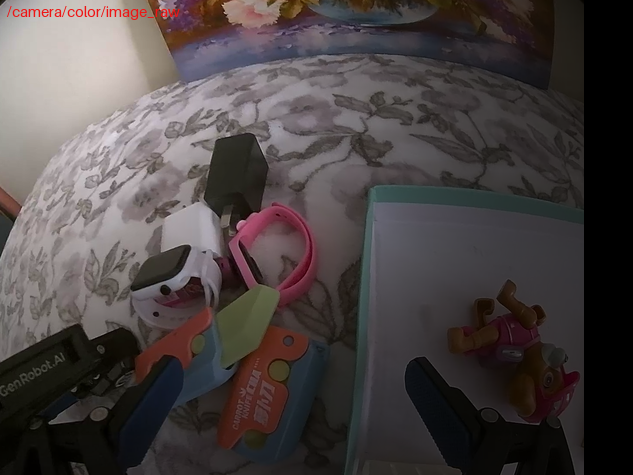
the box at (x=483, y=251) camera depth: 14 cm
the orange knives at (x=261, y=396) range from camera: 11 cm
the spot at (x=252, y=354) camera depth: 12 cm
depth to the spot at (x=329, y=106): 24 cm
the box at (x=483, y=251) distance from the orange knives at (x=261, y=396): 15 cm
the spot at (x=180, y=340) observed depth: 13 cm
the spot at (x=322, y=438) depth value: 11 cm
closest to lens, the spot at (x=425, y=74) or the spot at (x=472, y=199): the spot at (x=472, y=199)
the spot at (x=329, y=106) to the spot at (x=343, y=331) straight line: 21 cm
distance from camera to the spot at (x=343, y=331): 14 cm
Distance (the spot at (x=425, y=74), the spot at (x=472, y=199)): 22 cm
